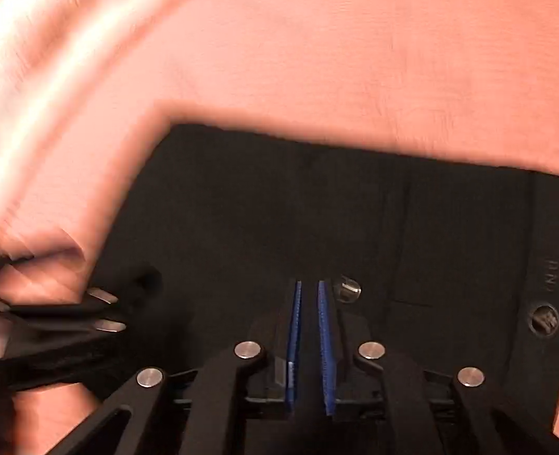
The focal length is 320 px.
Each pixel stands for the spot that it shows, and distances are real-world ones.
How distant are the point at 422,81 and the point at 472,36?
0.268 ft

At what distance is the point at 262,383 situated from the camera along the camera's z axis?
7.4 centimetres

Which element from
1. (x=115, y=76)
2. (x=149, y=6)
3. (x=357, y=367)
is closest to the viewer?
(x=357, y=367)

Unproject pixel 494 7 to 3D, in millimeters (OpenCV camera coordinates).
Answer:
(202, -209, 197)

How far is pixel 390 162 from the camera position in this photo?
0.158 metres

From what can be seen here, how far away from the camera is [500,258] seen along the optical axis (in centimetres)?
11.9

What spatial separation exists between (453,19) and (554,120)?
137mm

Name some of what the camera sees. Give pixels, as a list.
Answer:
- pocket button (346, 289)

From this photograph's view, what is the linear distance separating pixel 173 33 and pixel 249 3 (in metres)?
0.111

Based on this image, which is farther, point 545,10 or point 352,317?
point 545,10

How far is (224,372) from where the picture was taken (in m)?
0.074

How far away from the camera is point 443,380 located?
0.220ft

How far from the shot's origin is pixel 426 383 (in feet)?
0.225

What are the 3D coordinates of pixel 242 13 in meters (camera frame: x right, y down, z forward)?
(-0.049, -0.248, 0.311)

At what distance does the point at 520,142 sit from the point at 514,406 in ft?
0.478

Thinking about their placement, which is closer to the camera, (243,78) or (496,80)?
(496,80)

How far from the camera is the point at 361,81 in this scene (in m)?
0.191

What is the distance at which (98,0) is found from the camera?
0.640m
